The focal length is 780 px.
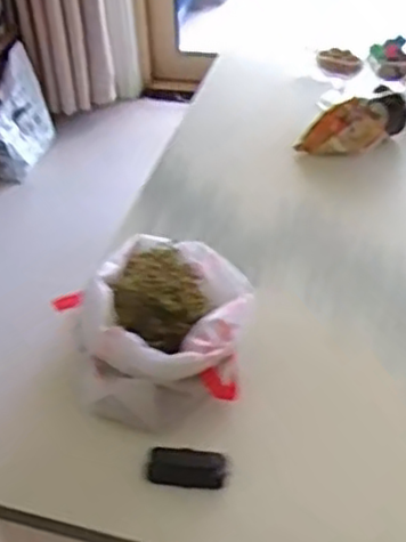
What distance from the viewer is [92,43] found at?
2588 millimetres

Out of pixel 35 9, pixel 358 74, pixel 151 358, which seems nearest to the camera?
pixel 151 358

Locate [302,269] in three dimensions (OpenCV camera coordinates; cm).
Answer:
(16.4, -0.1, 130.8)

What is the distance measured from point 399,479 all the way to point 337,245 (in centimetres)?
41.4

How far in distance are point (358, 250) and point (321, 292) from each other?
0.140 meters

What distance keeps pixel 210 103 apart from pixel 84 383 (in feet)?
2.750

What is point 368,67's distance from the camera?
64.09 inches

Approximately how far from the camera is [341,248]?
136.8cm

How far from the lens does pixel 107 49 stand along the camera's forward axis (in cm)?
262.4

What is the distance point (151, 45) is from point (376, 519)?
6.371 feet

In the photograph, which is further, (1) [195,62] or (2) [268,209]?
(1) [195,62]

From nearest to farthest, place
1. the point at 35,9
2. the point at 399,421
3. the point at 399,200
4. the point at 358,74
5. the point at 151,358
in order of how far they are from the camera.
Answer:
the point at 151,358, the point at 399,421, the point at 399,200, the point at 358,74, the point at 35,9

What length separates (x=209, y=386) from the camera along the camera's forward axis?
1.079 metres

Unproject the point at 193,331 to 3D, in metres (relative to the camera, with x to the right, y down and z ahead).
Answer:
(-0.014, 0.084, 1.076)

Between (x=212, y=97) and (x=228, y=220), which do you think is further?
(x=212, y=97)

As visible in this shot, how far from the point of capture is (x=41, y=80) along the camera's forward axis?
2.554 meters

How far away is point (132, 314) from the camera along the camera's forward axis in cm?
107.4

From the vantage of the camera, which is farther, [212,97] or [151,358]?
[212,97]

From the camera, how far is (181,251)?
4.104ft

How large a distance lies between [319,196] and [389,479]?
1.844 feet

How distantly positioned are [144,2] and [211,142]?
1.186 meters

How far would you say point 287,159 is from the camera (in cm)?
158.5

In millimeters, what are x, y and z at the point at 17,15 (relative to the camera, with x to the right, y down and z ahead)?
(-587, -803, 2502)
